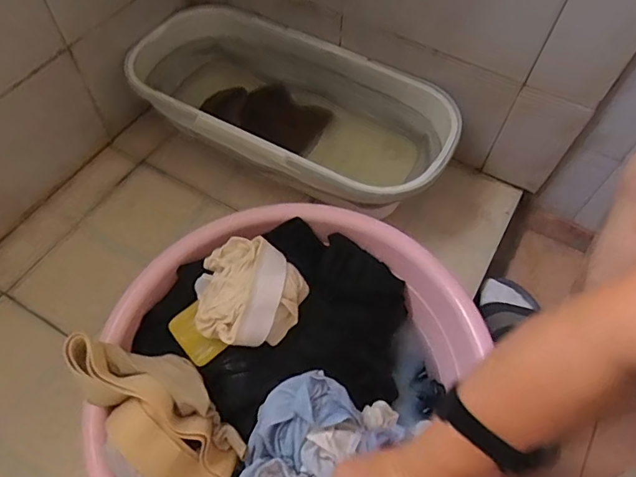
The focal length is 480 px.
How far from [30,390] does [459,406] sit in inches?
21.65

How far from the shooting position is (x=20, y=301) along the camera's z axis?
69.3 cm

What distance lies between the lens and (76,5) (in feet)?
2.20

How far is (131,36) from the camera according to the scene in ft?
2.51

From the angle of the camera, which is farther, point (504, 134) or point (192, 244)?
point (504, 134)

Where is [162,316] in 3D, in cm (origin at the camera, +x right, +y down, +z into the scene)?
(-17.6, 8.8, 54.3)

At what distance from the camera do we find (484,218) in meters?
0.80

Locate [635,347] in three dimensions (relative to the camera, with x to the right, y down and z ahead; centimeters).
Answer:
(19.5, 6.7, 29.4)

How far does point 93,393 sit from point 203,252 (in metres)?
0.19

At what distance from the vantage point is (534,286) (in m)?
0.81

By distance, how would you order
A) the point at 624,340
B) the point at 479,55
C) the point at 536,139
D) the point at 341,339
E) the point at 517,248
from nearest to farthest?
1. the point at 624,340
2. the point at 341,339
3. the point at 479,55
4. the point at 536,139
5. the point at 517,248

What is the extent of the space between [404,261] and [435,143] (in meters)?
0.27

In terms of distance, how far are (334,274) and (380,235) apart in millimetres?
75

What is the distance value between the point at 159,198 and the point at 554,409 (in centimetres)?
66.0

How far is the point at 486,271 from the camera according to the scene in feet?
2.52

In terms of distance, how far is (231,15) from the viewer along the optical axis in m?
0.81

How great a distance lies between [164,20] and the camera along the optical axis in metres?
0.79

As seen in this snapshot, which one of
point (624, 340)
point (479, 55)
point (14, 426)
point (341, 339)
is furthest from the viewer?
point (479, 55)

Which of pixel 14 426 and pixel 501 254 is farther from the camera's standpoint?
pixel 501 254

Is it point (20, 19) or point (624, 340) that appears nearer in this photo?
point (624, 340)

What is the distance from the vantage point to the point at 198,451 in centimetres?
45.8

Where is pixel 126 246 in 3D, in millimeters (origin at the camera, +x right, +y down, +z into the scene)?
(-300, 12, 751)

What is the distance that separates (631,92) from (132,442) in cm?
73.7
